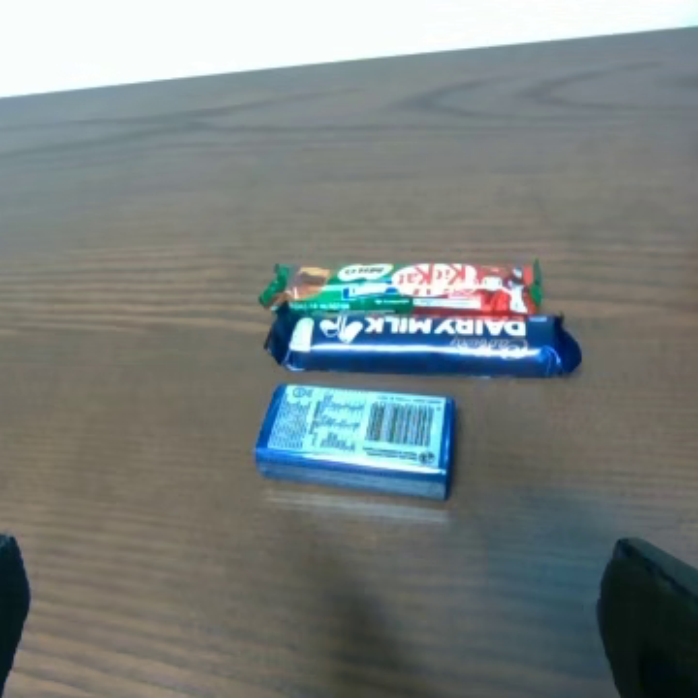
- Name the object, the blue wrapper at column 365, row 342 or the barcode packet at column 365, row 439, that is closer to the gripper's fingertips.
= barcode packet
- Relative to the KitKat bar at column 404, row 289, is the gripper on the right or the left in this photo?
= left
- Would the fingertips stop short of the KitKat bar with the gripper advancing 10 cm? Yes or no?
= Yes
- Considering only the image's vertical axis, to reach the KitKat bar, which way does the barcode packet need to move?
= up
